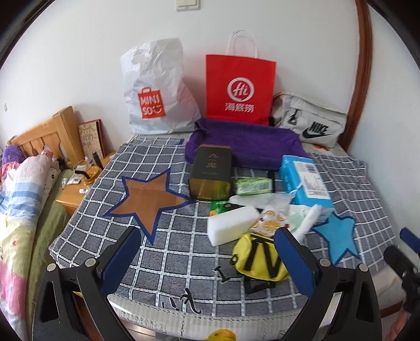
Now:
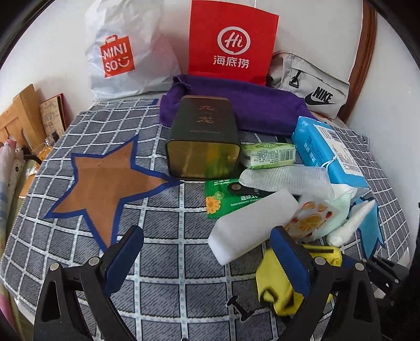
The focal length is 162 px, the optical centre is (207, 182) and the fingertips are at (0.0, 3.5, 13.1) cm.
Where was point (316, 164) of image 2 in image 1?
[289, 191]
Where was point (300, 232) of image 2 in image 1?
[266, 231]
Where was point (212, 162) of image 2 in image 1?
[216, 191]
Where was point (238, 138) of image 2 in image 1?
[230, 177]
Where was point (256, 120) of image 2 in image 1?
[252, 159]
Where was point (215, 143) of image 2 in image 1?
[216, 180]
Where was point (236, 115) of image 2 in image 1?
[235, 158]
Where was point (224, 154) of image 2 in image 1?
[223, 186]
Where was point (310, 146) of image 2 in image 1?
[288, 178]
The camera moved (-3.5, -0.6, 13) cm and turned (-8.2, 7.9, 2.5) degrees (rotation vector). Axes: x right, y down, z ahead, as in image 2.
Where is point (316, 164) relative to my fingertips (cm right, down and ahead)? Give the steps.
Same point in image 1: (289, 191)
Lens distortion: too large to triangulate
Estimated depth ~ 20.8 cm
Right of the camera ~ 16.8 cm
Down from the camera ~ -2.8 cm
Offset = (right, down, depth) - fingertips = (16.8, -2.8, 20.8) - (0.0, 3.5, 13.1) = (16.8, -6.3, 7.7) cm
Between the fingers? no
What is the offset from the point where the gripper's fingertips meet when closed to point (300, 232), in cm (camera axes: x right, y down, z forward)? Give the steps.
Same point in image 1: (266, 231)
Lens distortion: too large to triangulate
Estimated depth ~ 13.5 cm
Right of the camera ~ 9.2 cm
Down from the camera ~ 5.0 cm
Offset = (right, down, depth) - fingertips = (9.2, 5.0, 13.5) - (0.0, 3.5, 13.1) = (9.2, 1.5, 0.4) cm
Between the fingers? no
